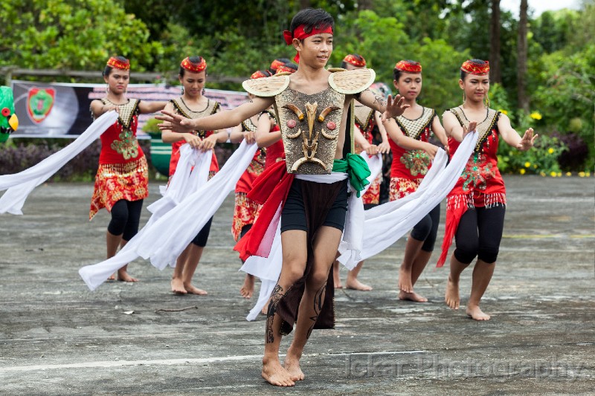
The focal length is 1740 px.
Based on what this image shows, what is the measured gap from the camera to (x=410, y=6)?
53.5m

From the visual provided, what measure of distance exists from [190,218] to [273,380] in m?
4.57

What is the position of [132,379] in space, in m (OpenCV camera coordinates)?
(-0.89, 0.98, 9.35)

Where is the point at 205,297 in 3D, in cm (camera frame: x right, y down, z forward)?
(-75, 82, 1426)

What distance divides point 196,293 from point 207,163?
119 centimetres

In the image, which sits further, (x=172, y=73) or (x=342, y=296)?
(x=172, y=73)

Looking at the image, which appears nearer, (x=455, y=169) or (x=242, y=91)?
(x=455, y=169)

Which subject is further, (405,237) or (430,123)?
(405,237)

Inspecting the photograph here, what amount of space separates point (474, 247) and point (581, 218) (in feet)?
43.6

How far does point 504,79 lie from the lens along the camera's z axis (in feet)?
190

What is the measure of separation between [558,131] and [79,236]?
26.4 meters

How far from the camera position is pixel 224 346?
1087 centimetres

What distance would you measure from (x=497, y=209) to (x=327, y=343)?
7.23 feet

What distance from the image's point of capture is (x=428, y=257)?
14.7 meters

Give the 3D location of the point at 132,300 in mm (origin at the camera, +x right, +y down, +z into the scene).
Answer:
(-1322, 824, 13933)

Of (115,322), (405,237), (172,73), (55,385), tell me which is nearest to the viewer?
(55,385)

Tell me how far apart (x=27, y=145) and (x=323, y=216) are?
102ft

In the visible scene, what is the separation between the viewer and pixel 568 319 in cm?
1243

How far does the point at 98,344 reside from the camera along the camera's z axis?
10.9m

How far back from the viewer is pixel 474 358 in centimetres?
1027

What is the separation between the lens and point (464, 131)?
1289cm

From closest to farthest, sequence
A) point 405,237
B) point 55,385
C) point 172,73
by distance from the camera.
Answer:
point 55,385
point 405,237
point 172,73

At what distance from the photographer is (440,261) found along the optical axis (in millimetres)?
13422
